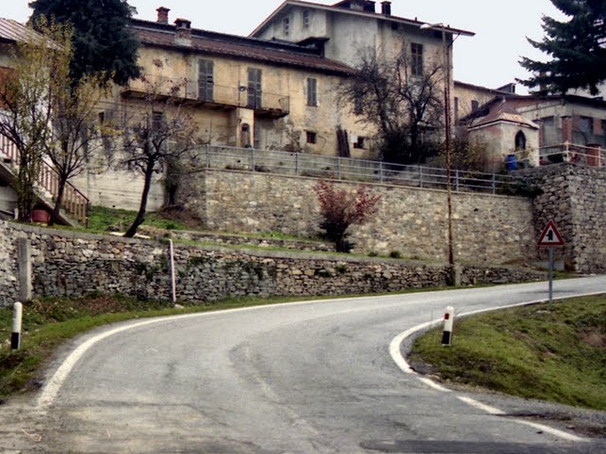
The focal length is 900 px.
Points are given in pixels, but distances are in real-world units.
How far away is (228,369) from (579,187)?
3513cm

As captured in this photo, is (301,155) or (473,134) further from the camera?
(473,134)

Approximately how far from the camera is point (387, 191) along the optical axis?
42738mm

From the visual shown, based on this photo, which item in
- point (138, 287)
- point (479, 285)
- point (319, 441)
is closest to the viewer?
point (319, 441)

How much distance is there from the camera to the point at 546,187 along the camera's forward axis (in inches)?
1844

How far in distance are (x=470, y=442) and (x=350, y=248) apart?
99.4ft

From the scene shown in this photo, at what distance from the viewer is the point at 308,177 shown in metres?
41.1

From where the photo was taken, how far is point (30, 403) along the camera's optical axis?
10.6 m

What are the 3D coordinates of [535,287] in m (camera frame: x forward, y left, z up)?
(33.31, -8.41, -2.20)

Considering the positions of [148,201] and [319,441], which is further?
[148,201]

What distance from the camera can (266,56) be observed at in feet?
167

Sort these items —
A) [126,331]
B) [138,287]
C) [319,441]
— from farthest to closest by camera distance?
1. [138,287]
2. [126,331]
3. [319,441]

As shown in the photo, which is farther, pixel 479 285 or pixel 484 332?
pixel 479 285

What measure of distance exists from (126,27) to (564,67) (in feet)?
89.6

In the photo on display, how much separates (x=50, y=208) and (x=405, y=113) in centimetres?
2666

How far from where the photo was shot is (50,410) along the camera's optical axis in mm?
10191

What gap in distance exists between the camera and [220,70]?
49.1 m

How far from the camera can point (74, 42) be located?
38.3m

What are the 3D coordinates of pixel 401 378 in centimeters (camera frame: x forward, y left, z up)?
(1415, -152, -235)

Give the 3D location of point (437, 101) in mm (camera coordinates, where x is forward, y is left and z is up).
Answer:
(50858, -7491, 7021)

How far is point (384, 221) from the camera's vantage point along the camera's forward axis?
41.8 m

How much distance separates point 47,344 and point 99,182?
2273 centimetres

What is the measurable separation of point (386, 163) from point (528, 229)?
27.0ft
